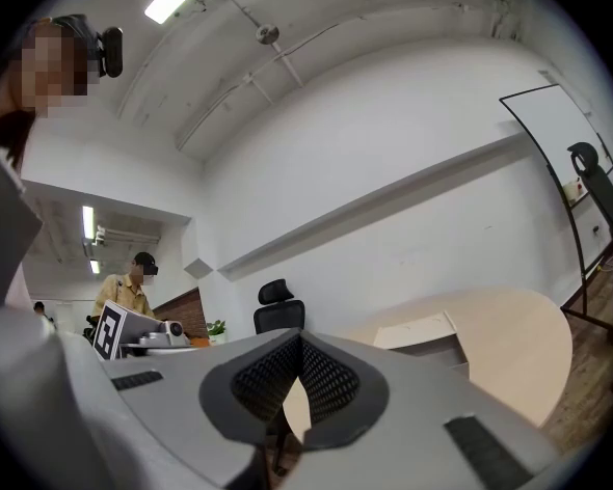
the point at (x=249, y=359) compared to the box at (x=424, y=337), nearer - The point at (x=249, y=359).
the point at (x=244, y=289) depth estimate - 146 centimeters.
distance from camera to the point at (x=204, y=157) - 174 centimeters.
